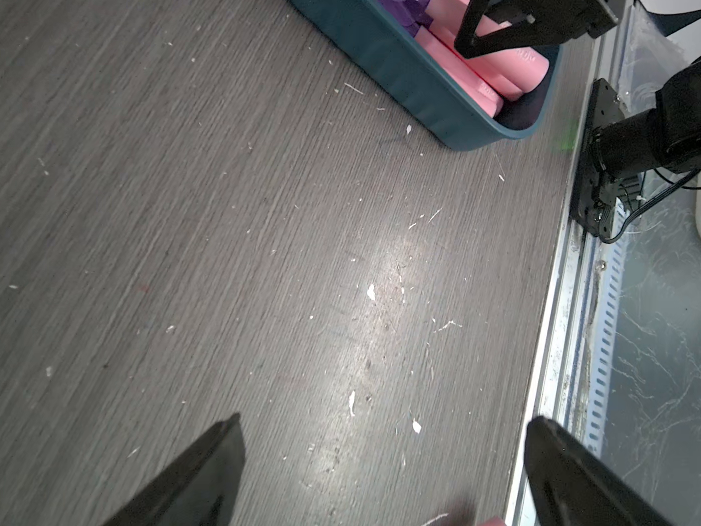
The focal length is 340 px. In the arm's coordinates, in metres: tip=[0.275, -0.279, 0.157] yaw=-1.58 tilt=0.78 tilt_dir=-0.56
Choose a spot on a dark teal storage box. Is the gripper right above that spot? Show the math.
Dark teal storage box: pixel (388, 60)
Spot straight below the gripper: (279, 369)
Error right in the image: about 0.061 m
Error up in the image: about 0.205 m
Image right, in the arm's axes = (cos(yaw), sin(yaw)) = (cos(-1.58), sin(-1.58)) = (-0.009, -1.000)
Image up, in the arm's axes = (-sin(yaw), cos(yaw)) = (1.000, -0.009)
Move = error right * image right + error up * image up = 0.061 * (-0.009, -1.000) + 0.205 * (1.000, -0.009) = (0.204, -0.063) m
Target = tip + move = (0.275, -0.279) + (0.204, -0.063) = (0.479, -0.342) m
Length of the move = sqrt(0.204^2 + (-0.063)^2) = 0.214 m
Lined up (within 0.02 m)? 0.214 >= 0.02, so no
